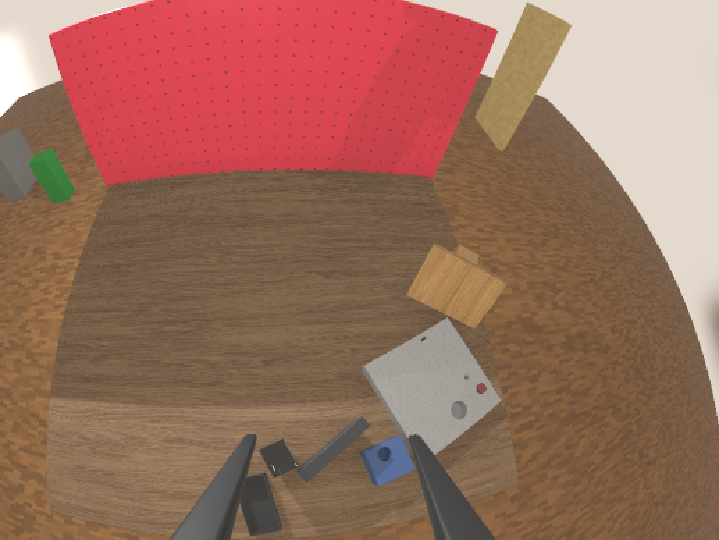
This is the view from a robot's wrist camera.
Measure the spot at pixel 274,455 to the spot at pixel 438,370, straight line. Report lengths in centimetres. 35.5
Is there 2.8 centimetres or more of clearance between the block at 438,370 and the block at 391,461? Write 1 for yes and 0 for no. 0
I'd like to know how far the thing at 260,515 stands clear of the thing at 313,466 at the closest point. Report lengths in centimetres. 5.4
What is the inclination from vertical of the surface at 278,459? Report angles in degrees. 90
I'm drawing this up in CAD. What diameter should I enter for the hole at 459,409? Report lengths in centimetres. 3.8
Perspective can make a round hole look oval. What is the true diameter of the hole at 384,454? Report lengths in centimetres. 2.5
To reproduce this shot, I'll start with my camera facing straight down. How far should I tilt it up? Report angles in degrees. 35
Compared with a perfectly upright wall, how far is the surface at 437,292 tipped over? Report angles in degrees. 24
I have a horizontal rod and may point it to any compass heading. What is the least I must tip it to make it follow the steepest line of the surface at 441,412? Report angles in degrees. 0
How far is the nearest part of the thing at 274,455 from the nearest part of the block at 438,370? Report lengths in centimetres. 19.3
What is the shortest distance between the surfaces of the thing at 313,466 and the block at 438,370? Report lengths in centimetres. 6.3
